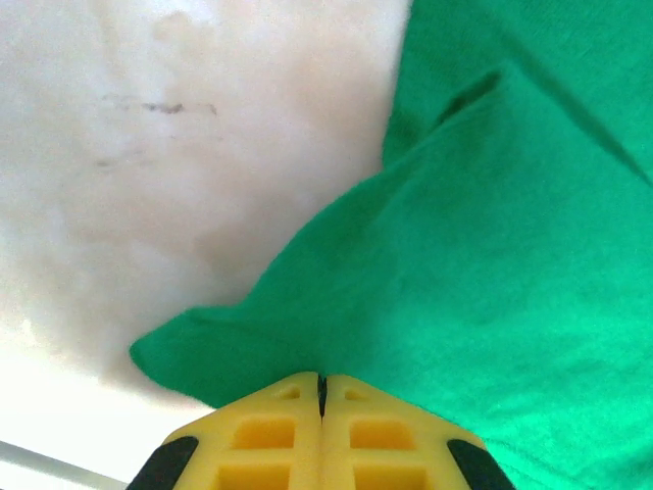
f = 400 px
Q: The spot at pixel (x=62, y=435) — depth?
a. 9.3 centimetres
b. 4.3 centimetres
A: a.
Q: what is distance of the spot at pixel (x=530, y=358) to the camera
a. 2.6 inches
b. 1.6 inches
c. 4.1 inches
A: c.
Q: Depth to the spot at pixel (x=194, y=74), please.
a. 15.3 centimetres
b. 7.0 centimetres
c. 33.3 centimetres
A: b.
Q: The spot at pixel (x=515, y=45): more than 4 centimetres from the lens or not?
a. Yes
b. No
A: a.
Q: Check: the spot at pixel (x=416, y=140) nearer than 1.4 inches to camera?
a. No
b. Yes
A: a.
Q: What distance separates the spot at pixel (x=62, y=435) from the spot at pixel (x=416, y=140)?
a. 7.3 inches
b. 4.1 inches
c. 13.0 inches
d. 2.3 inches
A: b.
